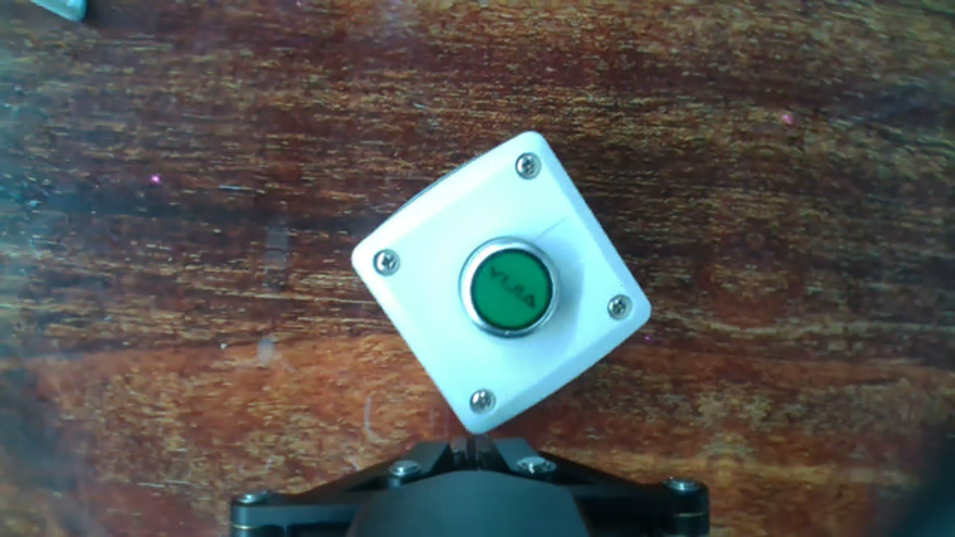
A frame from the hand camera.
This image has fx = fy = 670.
Q: Before I pick it up, is the green button seen at (512, 285) wider than 0.01 metres?
A: Yep
